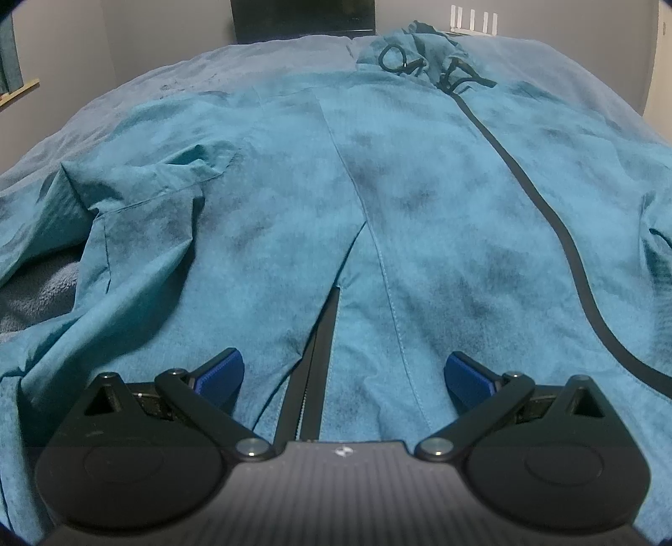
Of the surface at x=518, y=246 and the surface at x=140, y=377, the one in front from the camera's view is the surface at x=140, y=377.
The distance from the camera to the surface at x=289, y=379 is 13 cm.
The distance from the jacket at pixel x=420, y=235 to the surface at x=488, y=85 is 34 cm.
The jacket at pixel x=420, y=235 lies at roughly 18 cm from the camera.
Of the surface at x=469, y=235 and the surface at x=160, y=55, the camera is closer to the surface at x=469, y=235.
